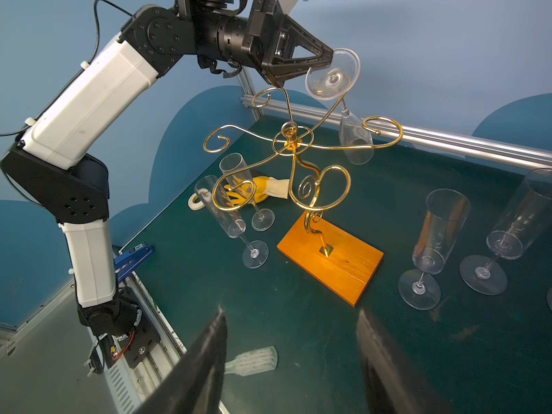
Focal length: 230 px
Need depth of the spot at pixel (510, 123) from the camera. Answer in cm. 45.4 centimetres
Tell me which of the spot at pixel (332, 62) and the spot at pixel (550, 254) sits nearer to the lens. The spot at pixel (332, 62)
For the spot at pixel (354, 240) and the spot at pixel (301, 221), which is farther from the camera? The spot at pixel (301, 221)
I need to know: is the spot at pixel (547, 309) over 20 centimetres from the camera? Yes
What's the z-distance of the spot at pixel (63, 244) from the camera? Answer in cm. 71.3 centimetres
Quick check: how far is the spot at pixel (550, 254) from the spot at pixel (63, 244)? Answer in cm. 116.7 centimetres
